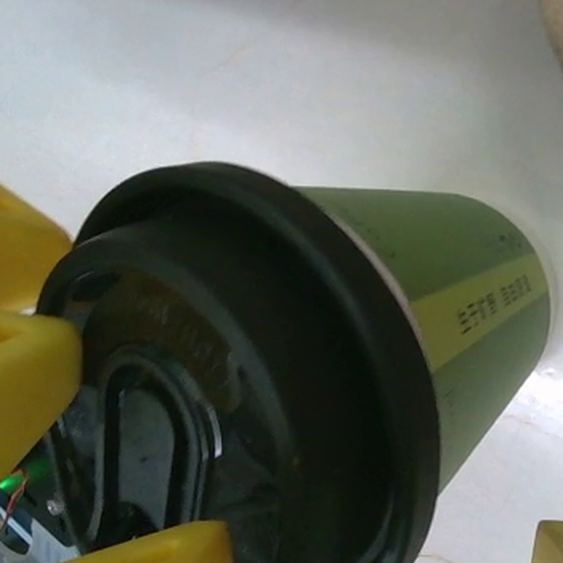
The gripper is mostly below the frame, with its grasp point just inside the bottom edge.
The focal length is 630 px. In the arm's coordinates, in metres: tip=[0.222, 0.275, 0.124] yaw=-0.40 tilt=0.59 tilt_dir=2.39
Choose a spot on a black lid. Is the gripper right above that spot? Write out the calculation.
Black lid: pixel (247, 424)
Spot straight below the gripper: (402, 533)
Gap right in the picture ≈ -0.019 m
Gap up in the picture ≈ 0.018 m
Picture right, in the arm's axes = (cos(yaw), sin(yaw)) = (cos(-0.40), sin(-0.40)) = (0.921, -0.389)
Picture up, in the arm's axes = (-sin(yaw), cos(yaw)) = (0.389, 0.921)
Move = gap right · picture right + gap up · picture up = -0.019 · (0.921, -0.389) + 0.018 · (0.389, 0.921) = (-0.010, 0.024) m
New position = tip + move = (0.222, 0.275) + (-0.010, 0.024) = (0.212, 0.299) m
Distance to move = √((-0.010)² + 0.024²) = 0.026 m
Lined up (within 0.02 m)? 0.026 ≥ 0.02, so no
